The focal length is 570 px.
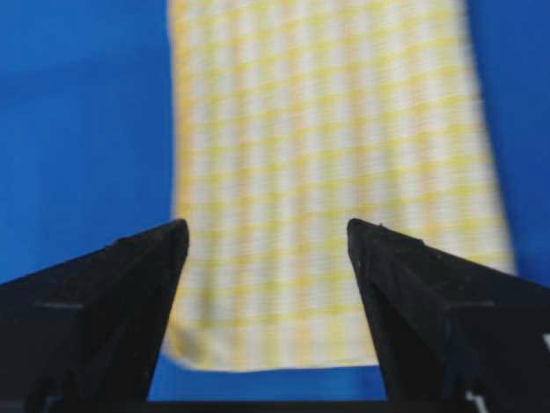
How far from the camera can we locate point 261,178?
0.255 meters

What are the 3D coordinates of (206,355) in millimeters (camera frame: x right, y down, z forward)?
(-29, 63, 240)

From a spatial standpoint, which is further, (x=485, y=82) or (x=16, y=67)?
(x=16, y=67)

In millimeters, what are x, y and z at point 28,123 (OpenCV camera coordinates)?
(-131, -44, 304)

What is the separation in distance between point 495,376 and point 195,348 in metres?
0.186

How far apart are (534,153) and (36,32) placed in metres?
0.265

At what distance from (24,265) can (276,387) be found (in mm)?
140

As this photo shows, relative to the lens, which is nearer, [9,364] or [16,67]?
[9,364]

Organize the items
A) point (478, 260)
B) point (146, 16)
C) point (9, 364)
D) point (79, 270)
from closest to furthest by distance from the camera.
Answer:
point (9, 364) → point (79, 270) → point (478, 260) → point (146, 16)

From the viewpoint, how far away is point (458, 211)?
227mm

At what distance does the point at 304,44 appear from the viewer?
0.856ft

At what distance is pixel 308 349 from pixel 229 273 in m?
0.047

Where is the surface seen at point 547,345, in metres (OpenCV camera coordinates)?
(0.036, 0.019, 0.076)

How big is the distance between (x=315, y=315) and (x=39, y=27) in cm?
22.5

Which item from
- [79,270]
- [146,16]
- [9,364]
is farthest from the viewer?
[146,16]

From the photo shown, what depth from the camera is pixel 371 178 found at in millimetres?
241

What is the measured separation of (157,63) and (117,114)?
33 mm

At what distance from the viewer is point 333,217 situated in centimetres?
24.1

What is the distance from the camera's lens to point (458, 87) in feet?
0.788

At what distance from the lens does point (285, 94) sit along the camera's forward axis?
0.850ft

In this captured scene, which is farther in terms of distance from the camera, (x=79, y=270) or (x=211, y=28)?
(x=211, y=28)

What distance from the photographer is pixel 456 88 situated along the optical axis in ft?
0.788

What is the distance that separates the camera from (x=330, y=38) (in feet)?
0.846
